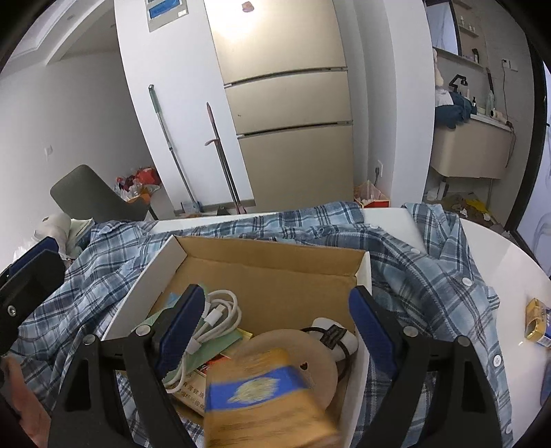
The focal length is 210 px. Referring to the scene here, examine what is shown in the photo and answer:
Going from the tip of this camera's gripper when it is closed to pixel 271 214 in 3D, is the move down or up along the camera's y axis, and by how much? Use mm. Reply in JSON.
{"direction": "up", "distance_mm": 61}

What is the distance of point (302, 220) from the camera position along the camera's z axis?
31.7cm

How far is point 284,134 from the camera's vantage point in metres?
0.868

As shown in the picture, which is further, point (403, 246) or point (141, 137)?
point (141, 137)

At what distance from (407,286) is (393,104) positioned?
1042 mm

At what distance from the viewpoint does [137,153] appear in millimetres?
2618

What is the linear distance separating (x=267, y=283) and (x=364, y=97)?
1434 millimetres

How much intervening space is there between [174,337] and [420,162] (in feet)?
4.215

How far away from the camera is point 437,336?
0.114m

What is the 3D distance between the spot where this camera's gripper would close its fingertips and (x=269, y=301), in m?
0.092

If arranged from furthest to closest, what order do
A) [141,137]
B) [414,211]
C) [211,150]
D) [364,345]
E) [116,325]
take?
[141,137], [211,150], [414,211], [116,325], [364,345]

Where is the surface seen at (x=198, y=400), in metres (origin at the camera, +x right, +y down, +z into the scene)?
(-0.061, 0.136, 0.120)

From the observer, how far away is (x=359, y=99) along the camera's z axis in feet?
3.726

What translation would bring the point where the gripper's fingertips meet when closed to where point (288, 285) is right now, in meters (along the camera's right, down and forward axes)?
(0.013, 0.023, 0.095)

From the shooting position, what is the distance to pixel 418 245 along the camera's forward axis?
23.8cm

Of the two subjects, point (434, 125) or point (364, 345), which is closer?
point (364, 345)

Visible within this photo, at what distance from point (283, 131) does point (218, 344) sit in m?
0.887

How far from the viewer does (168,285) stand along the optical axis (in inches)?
9.78

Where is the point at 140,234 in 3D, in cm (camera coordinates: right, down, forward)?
(-26.0, 0.8, 35.2)

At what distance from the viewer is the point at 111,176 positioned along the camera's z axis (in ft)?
7.354

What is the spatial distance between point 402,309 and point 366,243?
0.287 ft

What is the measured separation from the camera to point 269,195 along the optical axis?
3.580 feet

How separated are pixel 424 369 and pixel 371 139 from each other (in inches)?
59.73

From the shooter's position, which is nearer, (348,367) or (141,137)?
(348,367)

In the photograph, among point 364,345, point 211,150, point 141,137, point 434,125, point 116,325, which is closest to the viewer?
point 364,345

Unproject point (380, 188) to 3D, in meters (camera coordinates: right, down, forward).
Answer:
(0.702, -0.279, 1.270)

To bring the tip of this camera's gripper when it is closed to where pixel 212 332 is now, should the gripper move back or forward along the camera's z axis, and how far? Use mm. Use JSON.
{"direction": "forward", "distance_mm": 24}
